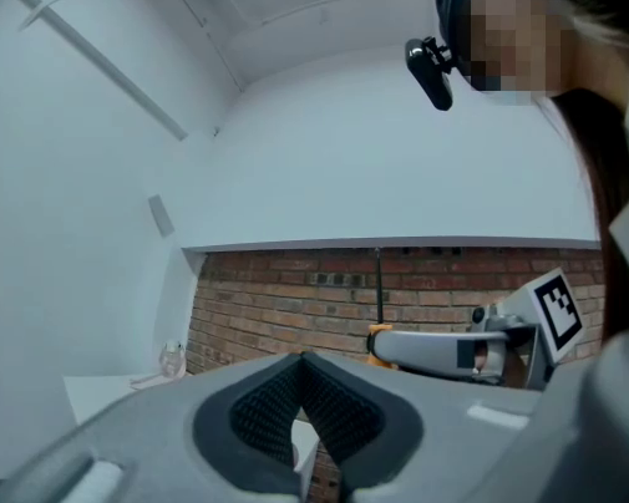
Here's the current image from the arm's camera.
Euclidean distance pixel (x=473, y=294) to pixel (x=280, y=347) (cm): 75.4
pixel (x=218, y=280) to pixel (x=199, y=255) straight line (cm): 22.0
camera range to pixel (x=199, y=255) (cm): 98.7
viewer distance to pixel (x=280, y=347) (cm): 69.0
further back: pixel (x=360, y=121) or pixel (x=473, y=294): pixel (x=360, y=121)
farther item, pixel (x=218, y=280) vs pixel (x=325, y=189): pixel (x=218, y=280)
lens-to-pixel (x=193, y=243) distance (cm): 85.1
